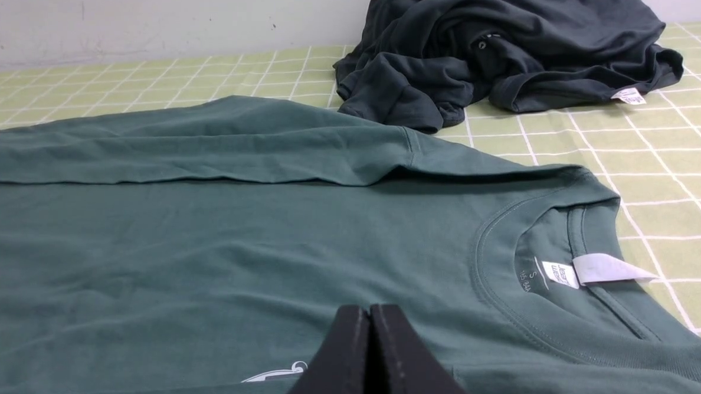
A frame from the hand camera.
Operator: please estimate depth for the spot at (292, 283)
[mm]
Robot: 332 mm
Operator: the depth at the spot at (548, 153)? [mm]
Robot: 461 mm
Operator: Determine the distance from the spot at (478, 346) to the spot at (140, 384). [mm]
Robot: 178 mm
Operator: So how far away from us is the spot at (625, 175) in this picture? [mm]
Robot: 422 mm
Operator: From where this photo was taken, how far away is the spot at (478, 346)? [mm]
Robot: 276 mm
